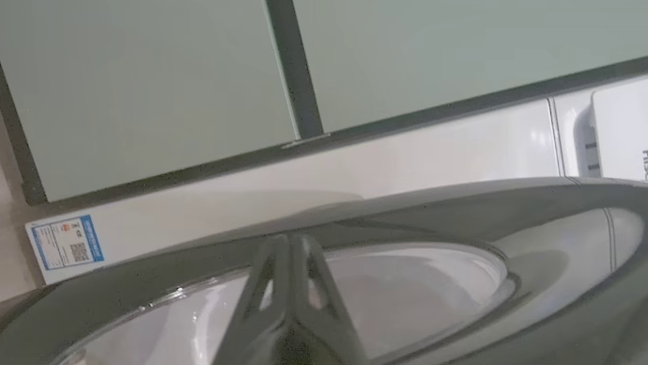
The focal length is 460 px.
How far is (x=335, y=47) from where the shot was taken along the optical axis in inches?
19.47

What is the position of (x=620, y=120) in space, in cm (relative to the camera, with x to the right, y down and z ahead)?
(29.7, -6.2, 47.3)

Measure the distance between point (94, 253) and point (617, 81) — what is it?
66.3 centimetres

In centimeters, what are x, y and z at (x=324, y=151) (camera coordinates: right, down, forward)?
(0.0, -3.4, 52.3)

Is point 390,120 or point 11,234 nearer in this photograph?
point 390,120

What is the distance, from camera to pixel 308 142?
52.8cm

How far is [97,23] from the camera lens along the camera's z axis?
22.03 inches

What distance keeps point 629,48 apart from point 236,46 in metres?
0.39

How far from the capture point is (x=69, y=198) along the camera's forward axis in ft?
2.03

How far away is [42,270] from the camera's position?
2.149 ft

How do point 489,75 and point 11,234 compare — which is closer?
point 489,75

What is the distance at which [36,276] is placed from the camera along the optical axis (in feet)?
2.21

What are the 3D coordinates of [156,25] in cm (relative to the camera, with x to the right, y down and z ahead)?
(-20.0, -18.6, 54.2)

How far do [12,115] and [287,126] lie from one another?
41.1cm

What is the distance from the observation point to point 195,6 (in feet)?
1.73

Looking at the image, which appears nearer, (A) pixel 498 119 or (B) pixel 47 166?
(A) pixel 498 119

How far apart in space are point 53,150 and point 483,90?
55.1cm

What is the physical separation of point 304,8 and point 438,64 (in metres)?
0.15

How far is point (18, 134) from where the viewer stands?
2.074ft

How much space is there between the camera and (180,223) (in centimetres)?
58.0

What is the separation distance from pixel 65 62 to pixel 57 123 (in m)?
0.08
